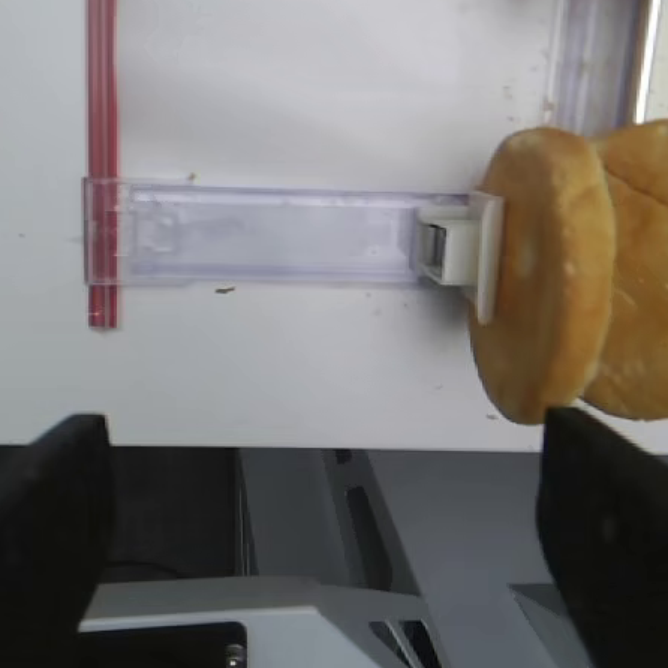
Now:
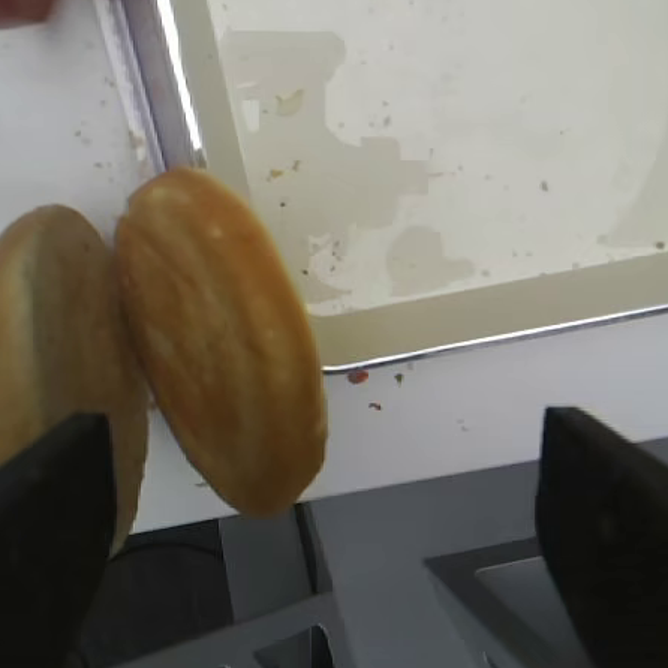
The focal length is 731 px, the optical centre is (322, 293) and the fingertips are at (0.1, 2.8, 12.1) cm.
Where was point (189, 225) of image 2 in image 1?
out of view
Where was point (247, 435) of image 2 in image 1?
out of view
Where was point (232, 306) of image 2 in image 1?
out of view
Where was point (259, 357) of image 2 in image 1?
out of view
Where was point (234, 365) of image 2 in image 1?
out of view
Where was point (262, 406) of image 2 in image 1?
out of view
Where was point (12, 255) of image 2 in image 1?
[586, 152]
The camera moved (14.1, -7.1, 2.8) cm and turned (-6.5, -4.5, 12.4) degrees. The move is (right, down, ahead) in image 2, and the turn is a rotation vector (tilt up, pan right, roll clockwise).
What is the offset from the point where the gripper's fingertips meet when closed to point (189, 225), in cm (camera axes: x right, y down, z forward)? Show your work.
In image 1: out of view, so can't triangulate
Depth ≈ 16.6 cm
Right of the camera = (x − centre x) × depth / focal length = (189 − 322) × 16.6 / 731 = -3.0 cm
Down from the camera = (y − centre y) × depth / focal length = (225 − 293) × 16.6 / 731 = -1.5 cm
From the fingertips = (right, down, depth) − fingertips = (-3.0, -1.5, 16.6) − (0.1, 2.8, 12.1) = (-3.1, -4.3, 4.5) cm
Between the fingers? no
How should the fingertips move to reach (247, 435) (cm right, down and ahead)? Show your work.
In image 1: out of view, so can't triangulate
Depth ≈ 16.9 cm
Right of the camera = (x − centre x) × depth / focal length = (247 − 322) × 16.9 / 731 = -1.7 cm
Down from the camera = (y − centre y) × depth / focal length = (435 − 293) × 16.9 / 731 = 3.3 cm
From the fingertips = (right, down, depth) − fingertips = (-1.7, 3.3, 16.9) − (0.1, 2.8, 12.1) = (-1.8, 0.5, 4.8) cm
Between the fingers? no
